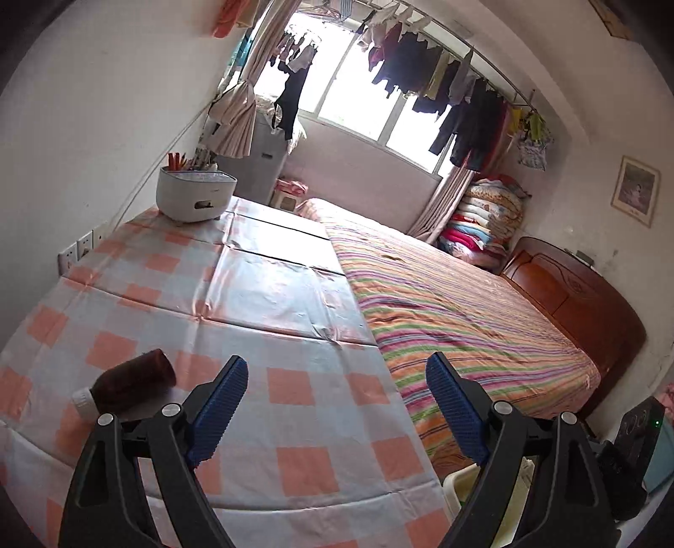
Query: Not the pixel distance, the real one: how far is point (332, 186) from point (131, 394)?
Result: Going straight from point (332, 186) to point (131, 394) covers 2703mm.
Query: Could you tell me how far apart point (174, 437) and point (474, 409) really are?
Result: A string stretched from point (174, 437) to point (474, 409) would measure 99mm.
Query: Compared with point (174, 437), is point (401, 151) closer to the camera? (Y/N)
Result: N
